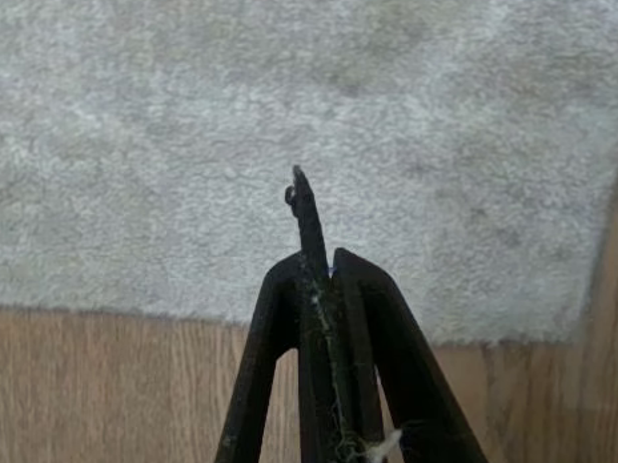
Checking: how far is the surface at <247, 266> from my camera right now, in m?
0.470m
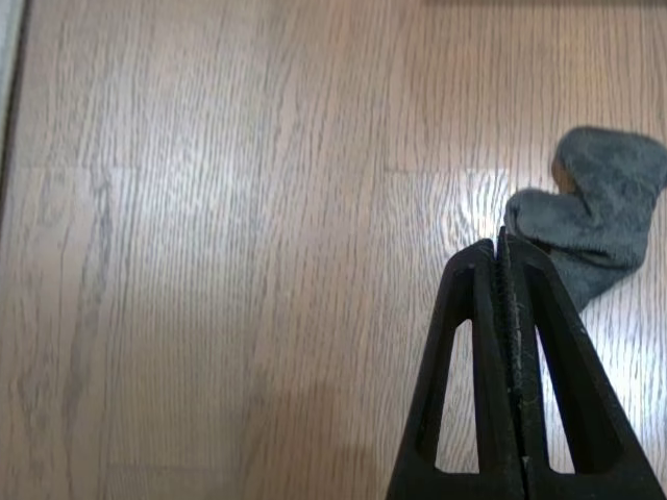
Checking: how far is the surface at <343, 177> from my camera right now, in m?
0.692m
